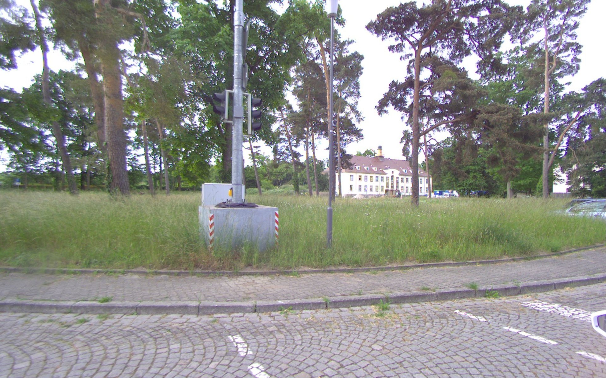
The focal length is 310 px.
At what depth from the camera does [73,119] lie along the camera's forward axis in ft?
232

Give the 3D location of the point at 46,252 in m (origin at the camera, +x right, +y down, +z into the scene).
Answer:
(-4.97, 1.12, 5.97)

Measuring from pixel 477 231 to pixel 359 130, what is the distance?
51.0m

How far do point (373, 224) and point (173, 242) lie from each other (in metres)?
4.42

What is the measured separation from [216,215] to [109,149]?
7155 millimetres

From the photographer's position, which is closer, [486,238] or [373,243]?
[373,243]

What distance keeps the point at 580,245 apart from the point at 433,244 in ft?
16.5

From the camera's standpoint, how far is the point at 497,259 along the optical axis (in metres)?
6.91

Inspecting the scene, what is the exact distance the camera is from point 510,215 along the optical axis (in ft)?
27.1

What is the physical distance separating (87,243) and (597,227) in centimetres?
1431

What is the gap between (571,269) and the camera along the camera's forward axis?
6256 millimetres

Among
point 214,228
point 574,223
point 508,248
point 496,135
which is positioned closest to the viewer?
point 214,228

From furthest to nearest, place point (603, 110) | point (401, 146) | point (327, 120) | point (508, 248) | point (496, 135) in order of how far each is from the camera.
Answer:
point (401, 146) → point (603, 110) → point (496, 135) → point (508, 248) → point (327, 120)

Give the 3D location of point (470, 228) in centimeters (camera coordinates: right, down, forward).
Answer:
(390, 85, 736)

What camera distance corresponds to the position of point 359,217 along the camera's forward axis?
773 centimetres

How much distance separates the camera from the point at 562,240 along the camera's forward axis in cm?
849

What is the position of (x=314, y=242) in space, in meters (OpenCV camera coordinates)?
(0.19, 1.02, 6.46)

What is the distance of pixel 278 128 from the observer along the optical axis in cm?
6108

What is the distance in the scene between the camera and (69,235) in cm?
632

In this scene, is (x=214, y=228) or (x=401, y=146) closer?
(x=214, y=228)

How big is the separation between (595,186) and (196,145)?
81.2 metres

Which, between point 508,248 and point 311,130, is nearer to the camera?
point 508,248

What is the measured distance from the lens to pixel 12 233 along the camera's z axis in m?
6.15
